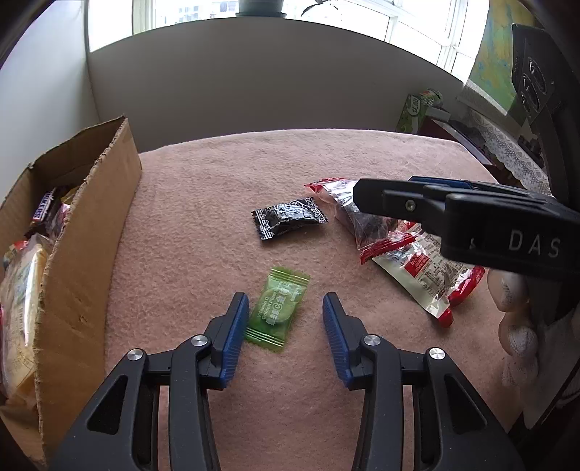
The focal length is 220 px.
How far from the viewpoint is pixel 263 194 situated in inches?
7.01

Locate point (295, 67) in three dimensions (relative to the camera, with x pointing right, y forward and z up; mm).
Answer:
(28, 515, 511)

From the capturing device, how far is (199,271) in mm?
132

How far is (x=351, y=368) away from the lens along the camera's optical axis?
0.068m

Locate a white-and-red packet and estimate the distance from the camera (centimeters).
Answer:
[430,274], 13.1 centimeters

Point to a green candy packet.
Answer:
(279,310)

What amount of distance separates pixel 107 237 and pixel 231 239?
8.9 centimetres

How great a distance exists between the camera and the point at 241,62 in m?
0.460

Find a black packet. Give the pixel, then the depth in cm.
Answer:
[289,223], 15.3 cm

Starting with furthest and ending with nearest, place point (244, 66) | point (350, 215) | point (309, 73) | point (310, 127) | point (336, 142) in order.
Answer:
point (310, 127) > point (309, 73) > point (244, 66) > point (336, 142) > point (350, 215)

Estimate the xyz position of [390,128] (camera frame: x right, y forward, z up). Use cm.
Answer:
(45.2, 80.1, 48.2)

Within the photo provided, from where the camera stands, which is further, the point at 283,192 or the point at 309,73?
the point at 309,73

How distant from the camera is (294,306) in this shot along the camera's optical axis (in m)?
0.121

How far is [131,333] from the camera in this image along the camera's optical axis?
0.326 ft

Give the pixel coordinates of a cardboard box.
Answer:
(83, 232)

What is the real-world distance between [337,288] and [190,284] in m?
0.091

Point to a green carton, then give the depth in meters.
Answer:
(413,111), 0.679 meters

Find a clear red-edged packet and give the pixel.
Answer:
(366, 221)

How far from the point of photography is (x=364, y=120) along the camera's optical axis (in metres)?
0.737

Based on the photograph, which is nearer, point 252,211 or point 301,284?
point 301,284

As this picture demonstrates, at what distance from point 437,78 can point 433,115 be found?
0.227 metres

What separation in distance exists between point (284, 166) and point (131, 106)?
577 millimetres

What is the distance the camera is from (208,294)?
0.405ft
